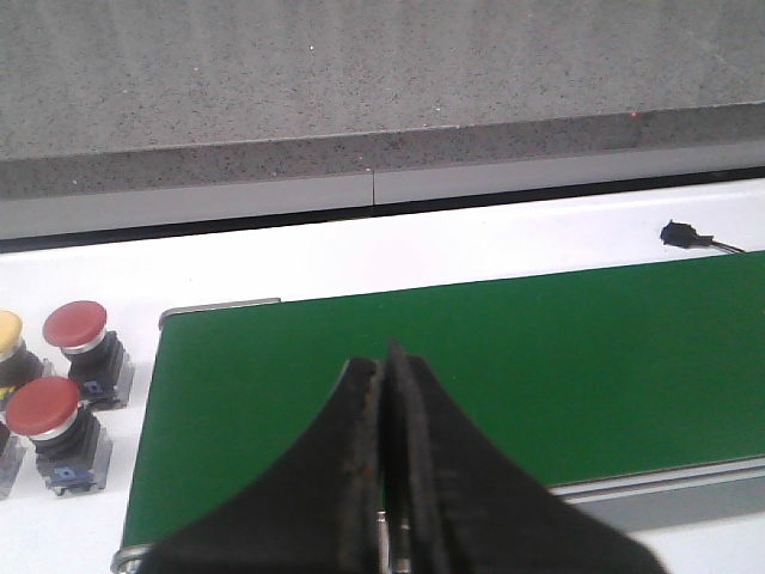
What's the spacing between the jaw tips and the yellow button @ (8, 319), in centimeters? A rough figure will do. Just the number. 36
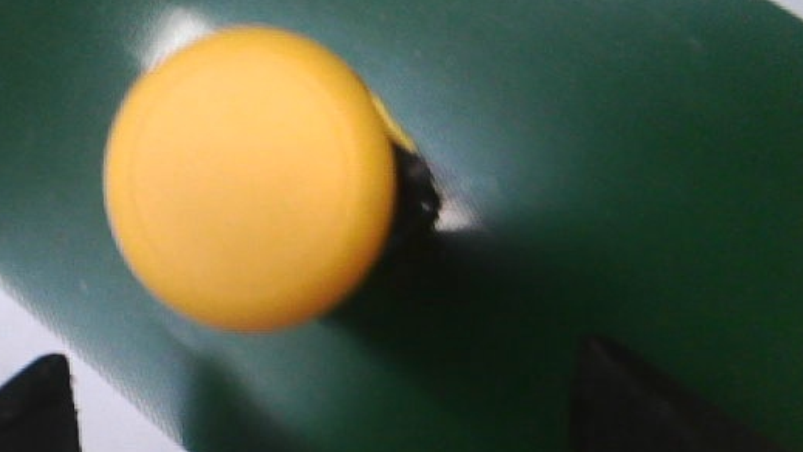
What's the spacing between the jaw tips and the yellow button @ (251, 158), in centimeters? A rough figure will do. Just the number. 5
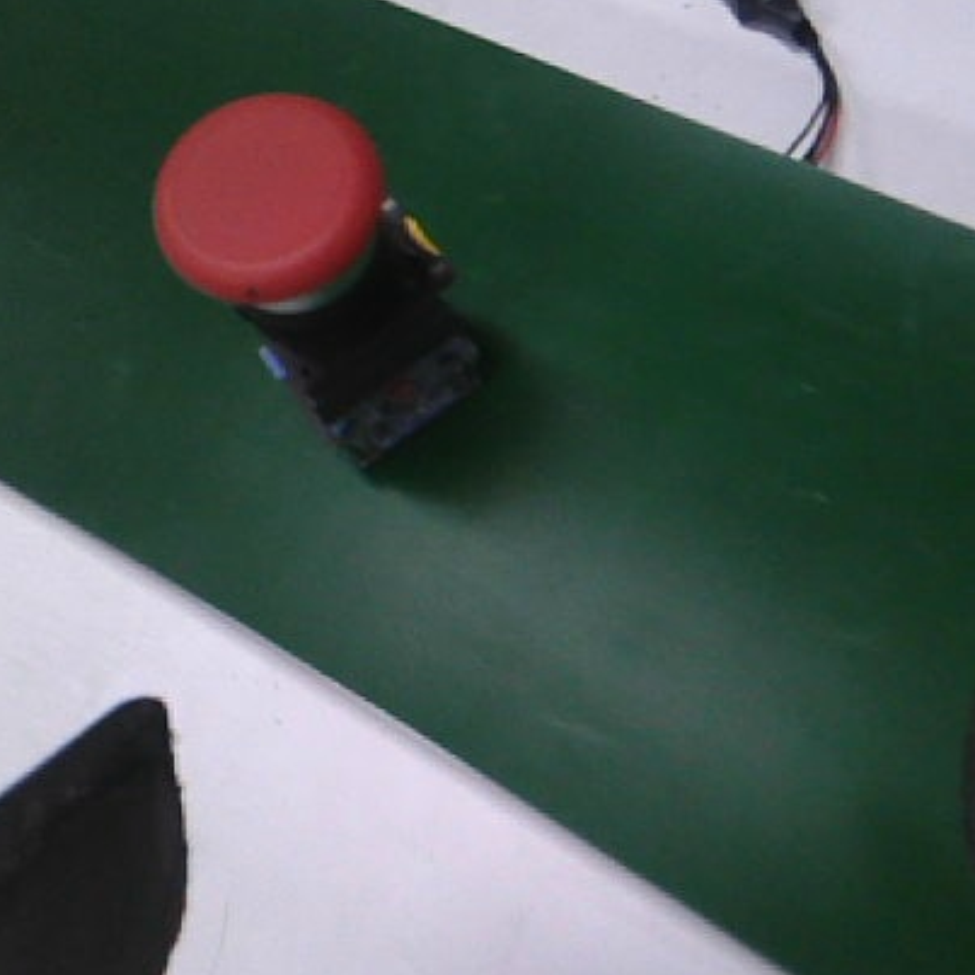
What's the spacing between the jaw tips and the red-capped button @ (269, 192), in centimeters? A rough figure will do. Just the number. 11
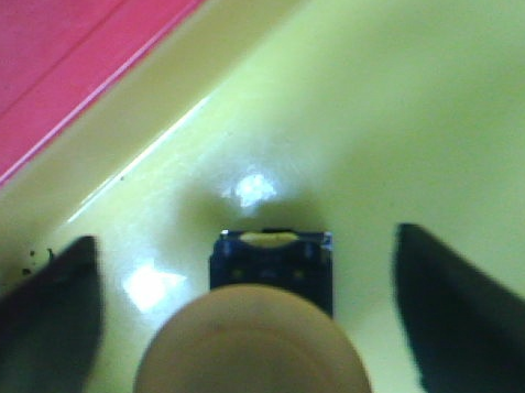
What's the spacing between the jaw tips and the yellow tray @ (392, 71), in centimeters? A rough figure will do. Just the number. 7
